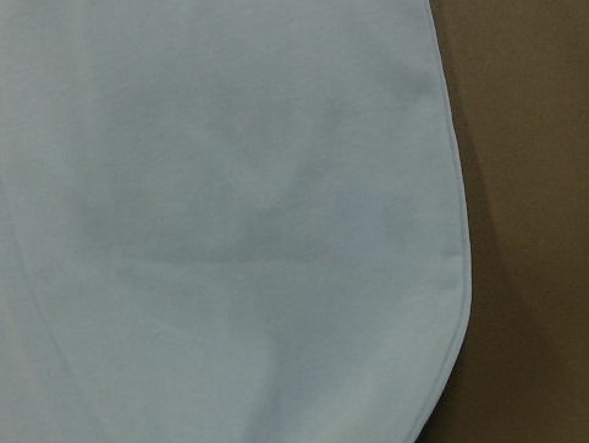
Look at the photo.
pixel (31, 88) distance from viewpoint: 10 inches
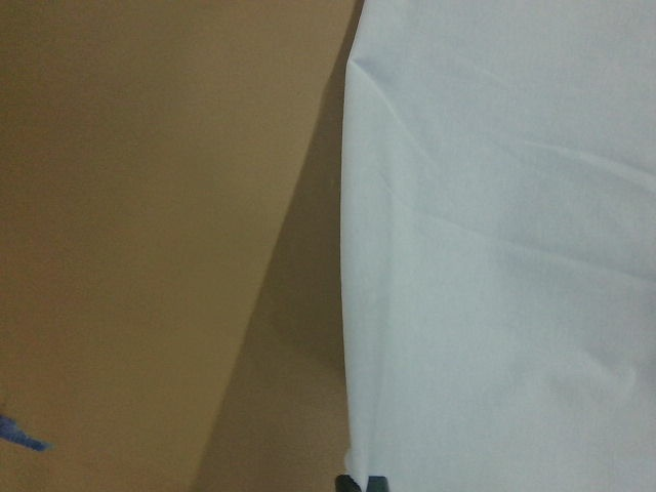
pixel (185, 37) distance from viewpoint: 10 inches
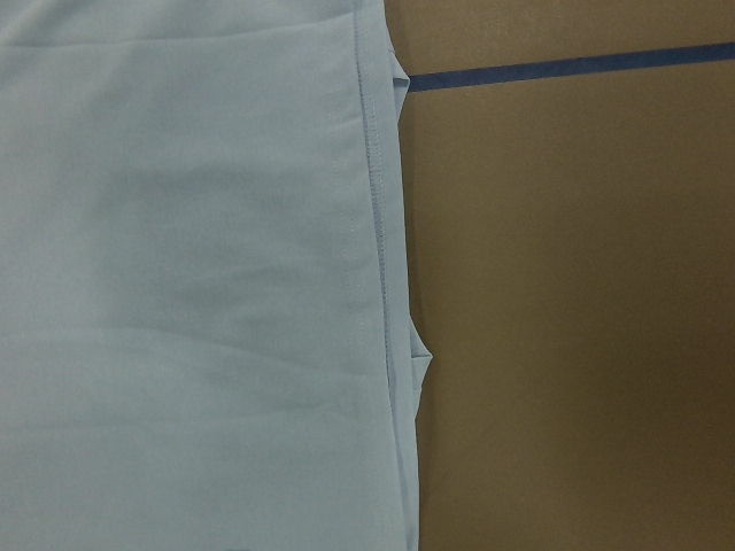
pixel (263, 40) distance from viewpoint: 12 inches
